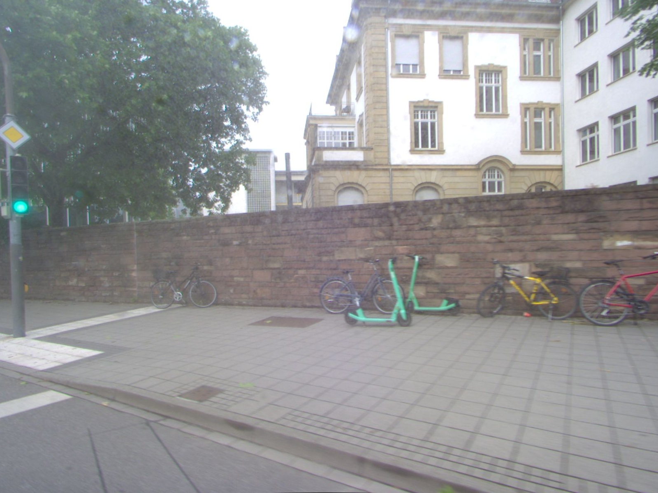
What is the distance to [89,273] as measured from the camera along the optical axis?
1238 cm

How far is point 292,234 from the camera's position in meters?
9.50

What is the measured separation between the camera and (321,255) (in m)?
9.25

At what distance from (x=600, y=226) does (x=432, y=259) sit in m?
2.92

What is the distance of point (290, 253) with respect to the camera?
9580 millimetres

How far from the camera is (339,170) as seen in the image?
23.4 meters

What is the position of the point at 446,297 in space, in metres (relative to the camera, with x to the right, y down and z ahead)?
(2.38, 0.99, 8.17)

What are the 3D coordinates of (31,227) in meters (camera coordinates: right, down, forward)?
(-10.29, -0.62, 13.86)

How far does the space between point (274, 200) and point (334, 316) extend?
4052cm

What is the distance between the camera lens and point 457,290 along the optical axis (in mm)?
8085

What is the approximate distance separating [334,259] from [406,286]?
1722mm

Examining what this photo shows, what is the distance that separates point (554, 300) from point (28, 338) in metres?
9.62

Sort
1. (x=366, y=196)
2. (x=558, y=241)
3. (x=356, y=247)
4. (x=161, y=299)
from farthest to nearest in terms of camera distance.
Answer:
(x=366, y=196) → (x=161, y=299) → (x=356, y=247) → (x=558, y=241)

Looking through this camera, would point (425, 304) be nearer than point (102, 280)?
Yes

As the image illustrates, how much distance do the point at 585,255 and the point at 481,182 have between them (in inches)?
710

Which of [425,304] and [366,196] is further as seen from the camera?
[366,196]

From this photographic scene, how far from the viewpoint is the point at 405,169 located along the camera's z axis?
23.8 meters

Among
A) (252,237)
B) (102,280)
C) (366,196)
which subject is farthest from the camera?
(366,196)

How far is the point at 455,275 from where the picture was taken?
8125mm

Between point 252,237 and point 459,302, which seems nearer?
point 459,302

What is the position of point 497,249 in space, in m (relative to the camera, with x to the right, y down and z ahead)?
(3.25, 0.06, 7.84)

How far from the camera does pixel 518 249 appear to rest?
25.2ft

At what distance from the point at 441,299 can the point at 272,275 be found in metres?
3.96
